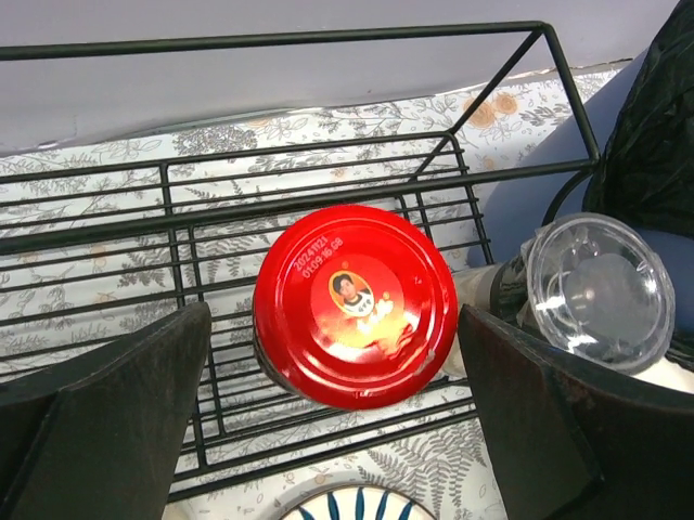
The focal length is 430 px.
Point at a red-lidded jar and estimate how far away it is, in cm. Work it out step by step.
Position in the image: (355, 303)
Edges: (254, 307), (457, 307)
Apparent span = 457 − 254 = 203 px
Physical span ≈ 6.4 cm
Depth = focal length × physical span ÷ apparent span = 430 × 6.4 ÷ 203 = 13.6 cm
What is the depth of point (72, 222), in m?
0.382
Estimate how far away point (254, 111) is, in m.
0.438
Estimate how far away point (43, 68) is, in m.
0.302
